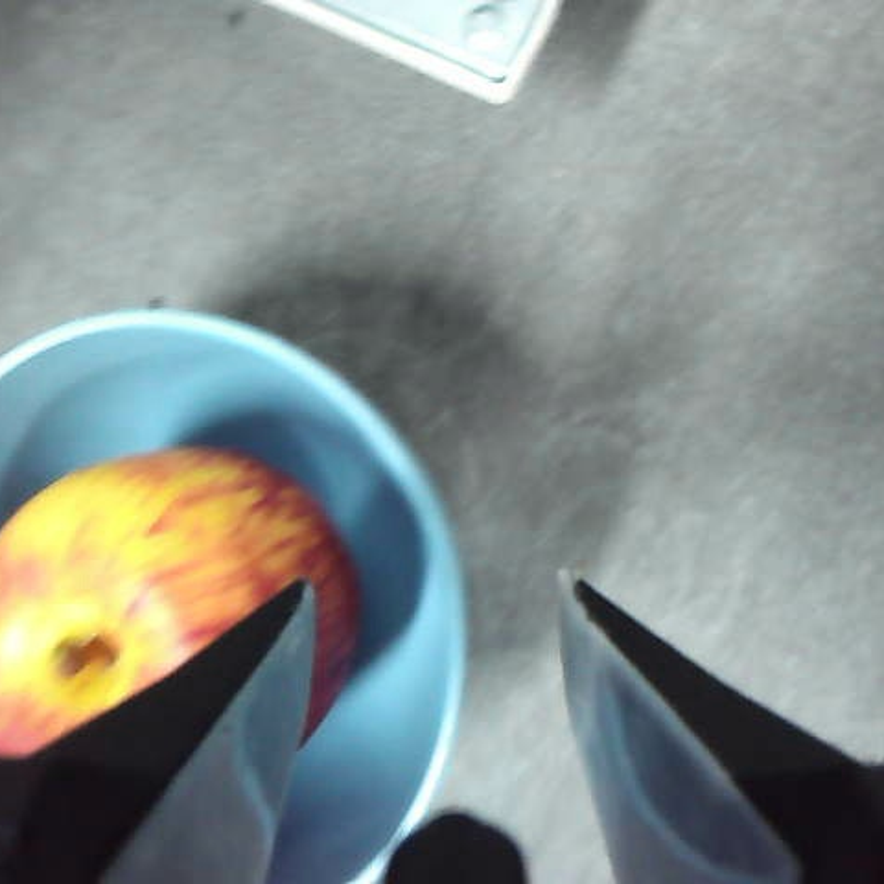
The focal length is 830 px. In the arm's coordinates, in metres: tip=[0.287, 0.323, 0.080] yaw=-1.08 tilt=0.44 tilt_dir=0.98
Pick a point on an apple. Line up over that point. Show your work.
Apple: at (140, 553)
Going straight down, the gripper lands at: (461, 584)
Gap right in the picture ~ -0.054 m
Gap up in the picture ~ 0.005 m
Picture right, in the arm's axes = (cos(yaw), sin(yaw)) = (cos(-1.08), sin(-1.08)) = (0.471, -0.882)
Picture up, in the arm's axes = (-sin(yaw), cos(yaw)) = (0.882, 0.471)
Move = gap right * picture right + gap up * picture up = -0.054 * (0.471, -0.882) + 0.005 * (0.882, 0.471) = (-0.021, 0.050) m
Target = tip + move = (0.287, 0.323) + (-0.021, 0.050) = (0.266, 0.373) m
Length of the move = sqrt((-0.021)**2 + 0.050**2) = 0.054 m
Lined up before the move (within 0.02 m)? 0.054 >= 0.02, so no
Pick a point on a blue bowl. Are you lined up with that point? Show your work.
Blue bowl: at (116, 385)
Going straight down, the gripper lands at: (461, 584)
Gap right in the picture ~ -0.079 m
Gap up in the picture ~ 0.037 m
Picture right, in the arm's axes = (cos(yaw), sin(yaw)) = (cos(-1.08), sin(-1.08)) = (0.471, -0.882)
Picture up, in the arm's axes = (-sin(yaw), cos(yaw)) = (0.882, 0.471)
Move = gap right * picture right + gap up * picture up = -0.079 * (0.471, -0.882) + 0.037 * (0.882, 0.471) = (-0.005, 0.087) m
Target = tip + move = (0.287, 0.323) + (-0.005, 0.087) = (0.282, 0.410) m
Length of the move = sqrt((-0.005)**2 + 0.087**2) = 0.087 m
Lined up (within 0.02 m)? 0.087 >= 0.02, so no
